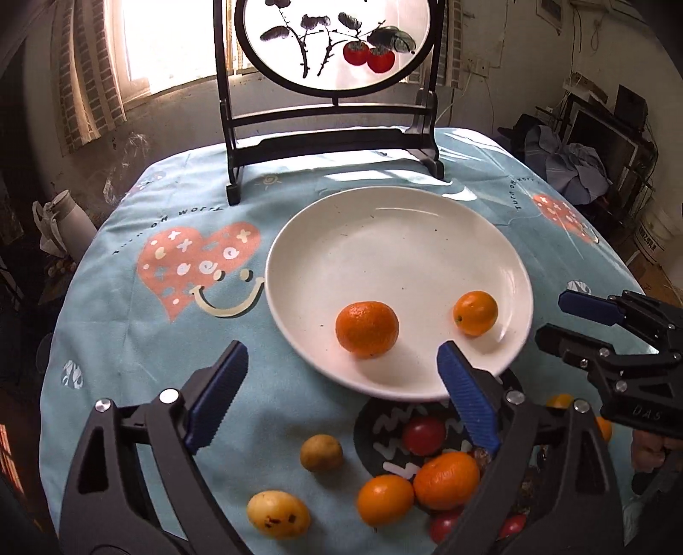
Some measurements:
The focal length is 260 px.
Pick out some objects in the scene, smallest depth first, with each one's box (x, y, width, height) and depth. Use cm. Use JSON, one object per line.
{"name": "yellow potato", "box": [300, 435, 43, 37], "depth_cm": 13.6}
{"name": "red cherry tomato", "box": [402, 416, 45, 40], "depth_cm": 14.1}
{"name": "blue cloth", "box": [40, 129, 606, 426], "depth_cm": 19.3}
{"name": "white plate", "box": [265, 187, 268, 214], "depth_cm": 27.9}
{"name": "red cherry tomato", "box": [343, 41, 26, 25], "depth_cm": 29.3}
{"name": "red cherry tomato", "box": [367, 48, 28, 25], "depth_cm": 30.2}

